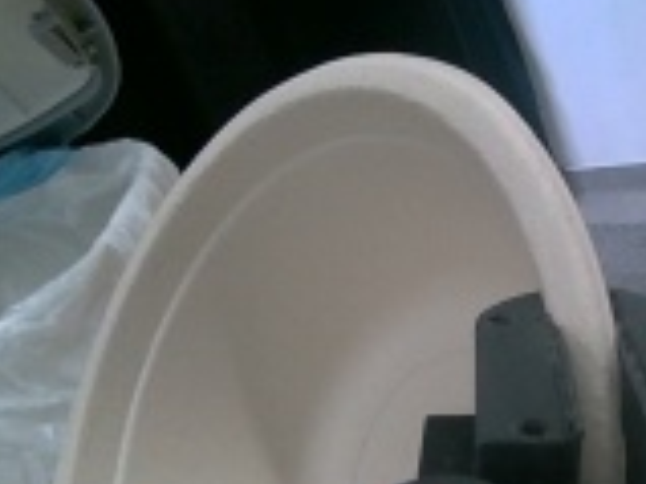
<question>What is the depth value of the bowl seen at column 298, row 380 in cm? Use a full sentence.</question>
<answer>Measured from the camera, the bowl seen at column 298, row 380 is 21.0 centimeters away.</answer>
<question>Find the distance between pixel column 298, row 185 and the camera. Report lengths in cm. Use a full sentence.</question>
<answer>Looking through the camera, pixel column 298, row 185 is about 20.4 centimeters away.</answer>
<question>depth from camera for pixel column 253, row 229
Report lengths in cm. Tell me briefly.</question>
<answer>The scene depth at pixel column 253, row 229 is 21.1 centimeters.</answer>
